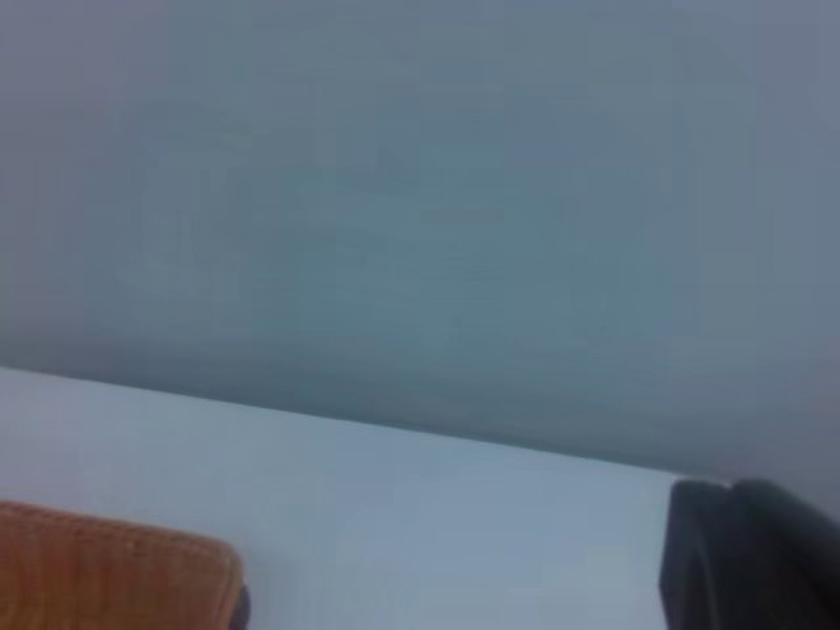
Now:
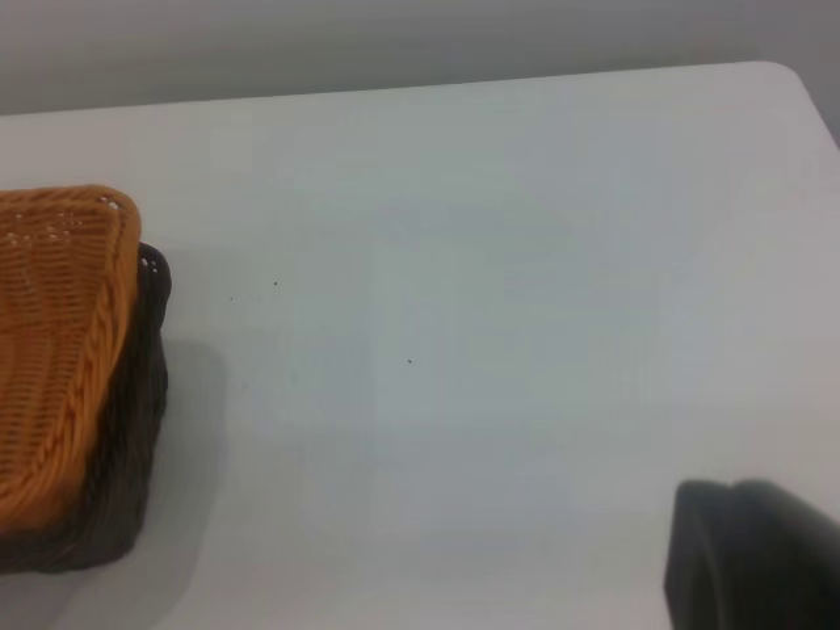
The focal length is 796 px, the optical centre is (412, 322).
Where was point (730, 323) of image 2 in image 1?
out of view
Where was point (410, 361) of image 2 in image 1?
out of view
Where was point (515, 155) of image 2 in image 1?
[499, 545]
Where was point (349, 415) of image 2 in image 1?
out of view
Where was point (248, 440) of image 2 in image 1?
out of view
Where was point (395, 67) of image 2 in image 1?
[426, 433]
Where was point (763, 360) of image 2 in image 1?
out of view
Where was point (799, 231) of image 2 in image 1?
out of view
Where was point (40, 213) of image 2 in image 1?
[138, 555]
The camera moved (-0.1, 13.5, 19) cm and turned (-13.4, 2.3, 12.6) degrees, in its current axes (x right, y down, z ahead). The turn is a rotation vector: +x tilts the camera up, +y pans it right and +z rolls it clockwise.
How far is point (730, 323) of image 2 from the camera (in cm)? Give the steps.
Match in image 1: out of view, so can't triangulate
Depth by eye ≈ 48.4 cm
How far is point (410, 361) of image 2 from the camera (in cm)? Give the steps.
Match in image 1: out of view, so can't triangulate
Depth by eye ≈ 47.6 cm
